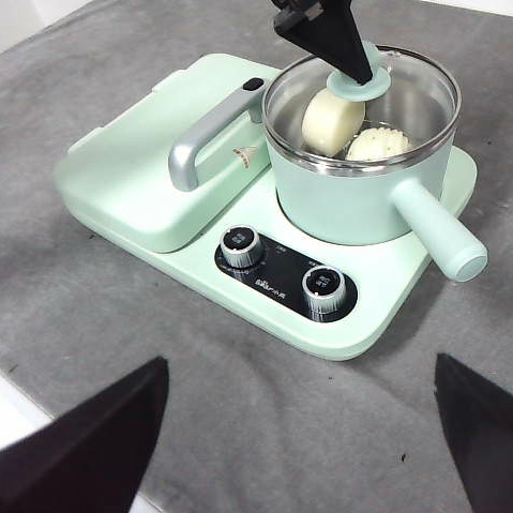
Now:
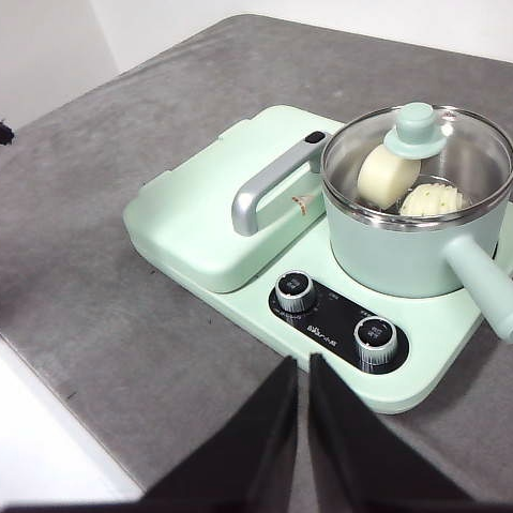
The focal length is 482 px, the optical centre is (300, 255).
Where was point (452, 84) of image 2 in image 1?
[395, 29]
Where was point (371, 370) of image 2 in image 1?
[320, 318]
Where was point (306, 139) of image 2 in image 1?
[244, 86]
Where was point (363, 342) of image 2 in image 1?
[312, 291]
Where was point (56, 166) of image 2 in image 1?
out of view
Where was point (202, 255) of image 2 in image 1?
[141, 214]
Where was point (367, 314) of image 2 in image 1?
[315, 264]
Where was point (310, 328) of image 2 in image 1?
[258, 282]
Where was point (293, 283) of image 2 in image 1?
[239, 237]
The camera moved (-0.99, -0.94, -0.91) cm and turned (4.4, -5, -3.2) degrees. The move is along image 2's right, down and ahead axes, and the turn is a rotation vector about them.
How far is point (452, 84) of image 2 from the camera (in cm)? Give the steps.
Match in image 1: (395, 29)
Lens distortion: small
Without the rotation = (395, 29) rotated by (-4.4, 5, 3.2) degrees = (447, 75)
Parallax in y = 75 - 84 = -9 px, too small to triangulate
Depth by eye ≈ 74.8 cm
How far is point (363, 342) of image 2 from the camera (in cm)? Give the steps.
Match in image 1: (312, 291)
Lens distortion: small
Without the rotation = (312, 291) rotated by (-4.4, 5, 3.2) degrees = (351, 331)
Parallax in x = 351 - 363 = -12 px
Pixels from centre = 351 - 300 = 51 px
Depth = (focal length * move right - pixels from centre * move ahead) / parallax = (482 * (-0.99) - 51 * (-0.91)) / (-12) = (-477.18 - (-46.41)) / (-12) = -430.77 / (-12) = 35.9 cm
